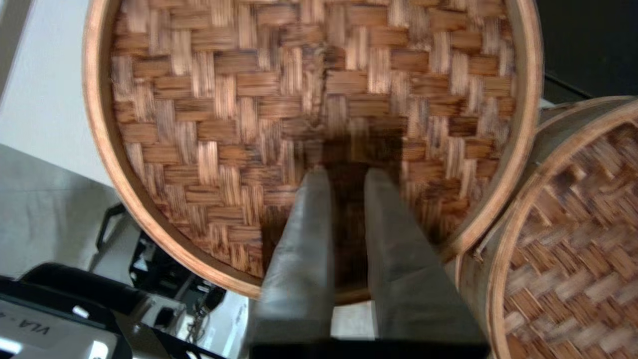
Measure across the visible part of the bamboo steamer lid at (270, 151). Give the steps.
Real span ≈ 25.8 cm
Opposite edges: (99, 151), (528, 151)
Span in the image = 528 - 99 = 429 px
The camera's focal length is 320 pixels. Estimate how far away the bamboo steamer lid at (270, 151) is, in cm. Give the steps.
Distance from the camera = focal length × real span / span in the image = 320 × 25.8 / 429 = 19.2 cm
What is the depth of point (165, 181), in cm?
19.9
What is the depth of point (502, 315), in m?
0.218
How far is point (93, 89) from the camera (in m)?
0.181
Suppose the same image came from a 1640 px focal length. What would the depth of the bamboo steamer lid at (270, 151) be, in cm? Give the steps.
Distance from the camera = focal length × real span / span in the image = 1640 × 25.8 / 429 = 98.6 cm
